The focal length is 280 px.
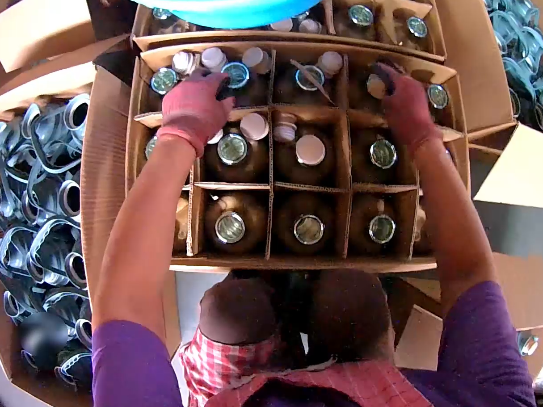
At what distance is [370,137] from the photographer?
1.563 feet

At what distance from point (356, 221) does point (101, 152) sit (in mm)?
428

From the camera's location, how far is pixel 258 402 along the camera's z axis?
0.224 meters

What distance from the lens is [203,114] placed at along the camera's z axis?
1.059ft

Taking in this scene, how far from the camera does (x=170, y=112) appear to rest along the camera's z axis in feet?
1.055

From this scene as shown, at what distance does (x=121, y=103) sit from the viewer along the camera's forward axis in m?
0.403

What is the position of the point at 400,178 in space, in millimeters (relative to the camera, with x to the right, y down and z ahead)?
(244, -47, 485)

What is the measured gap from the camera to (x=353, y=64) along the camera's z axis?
0.398m

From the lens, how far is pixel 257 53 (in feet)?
1.314

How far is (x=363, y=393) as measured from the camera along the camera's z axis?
200 millimetres

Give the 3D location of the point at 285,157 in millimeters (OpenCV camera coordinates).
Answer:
(24, -75, 456)

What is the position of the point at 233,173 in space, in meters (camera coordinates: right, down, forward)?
(-0.060, -0.048, 0.438)

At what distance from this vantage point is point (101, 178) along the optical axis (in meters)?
0.368
